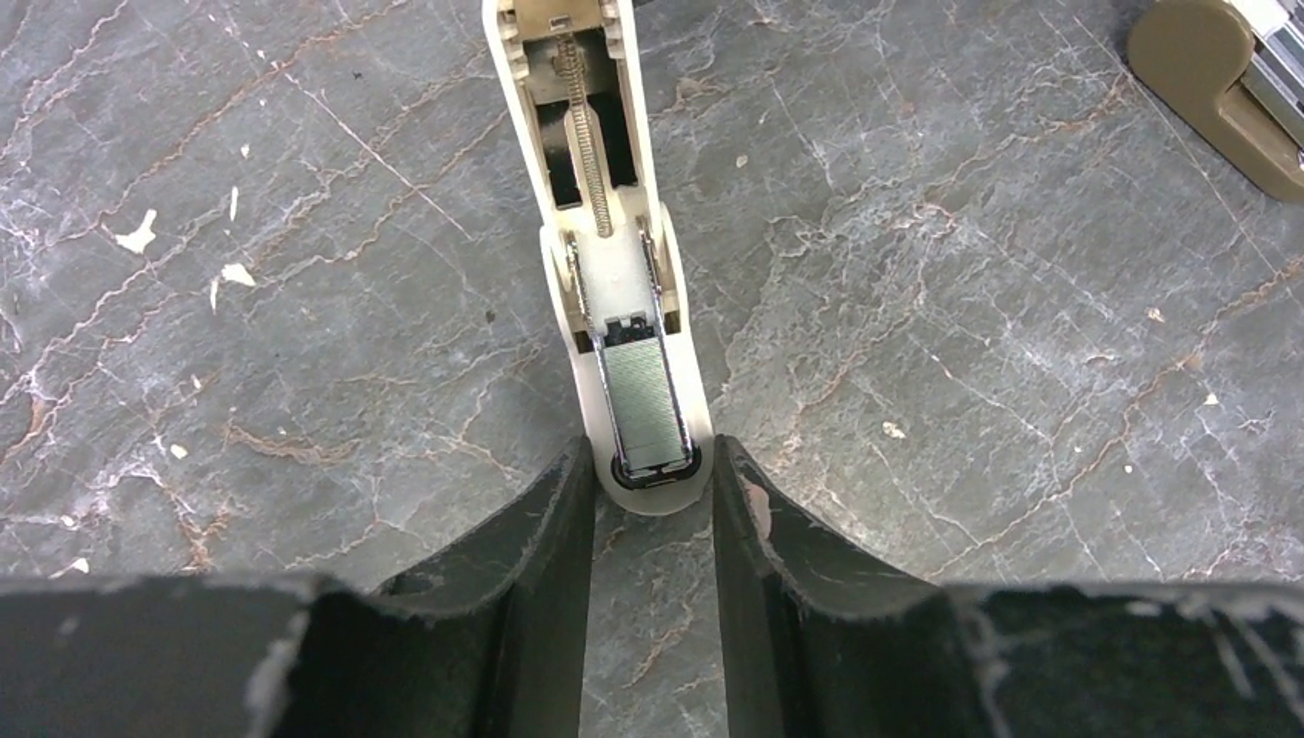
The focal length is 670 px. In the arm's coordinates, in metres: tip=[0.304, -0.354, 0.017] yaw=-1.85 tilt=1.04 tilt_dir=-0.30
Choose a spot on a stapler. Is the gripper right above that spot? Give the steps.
Stapler: pixel (563, 45)
Where the gripper would land: (653, 453)
Gap right in the image ≈ -0.017 m
Gap up in the image ≈ 0.071 m
Image right, in the arm's axes = (cos(yaw), sin(yaw)) = (cos(-1.85), sin(-1.85)) = (-0.276, -0.961)
Image up, in the arm's axes = (-sin(yaw), cos(yaw)) = (0.961, -0.276)
Move = gap right × image right + gap up × image up = -0.017 × (-0.276, -0.961) + 0.071 × (0.961, -0.276) = (0.073, -0.003) m
Goal = tip + move = (0.304, -0.354) + (0.073, -0.003) = (0.377, -0.357) m
Distance to move = √(0.073² + (-0.003)²) = 0.073 m
Lined up (within 0.02 m)? 0.073 ≥ 0.02, so no
